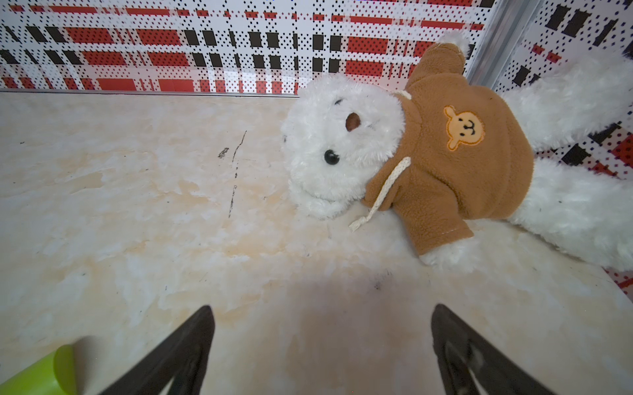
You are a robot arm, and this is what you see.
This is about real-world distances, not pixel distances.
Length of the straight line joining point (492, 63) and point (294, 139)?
The distance is about 391 millimeters.
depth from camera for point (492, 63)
375 millimeters from the camera.
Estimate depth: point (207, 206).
Somewhere near 233 millimeters.
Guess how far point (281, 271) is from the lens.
Estimated at 190 millimeters.
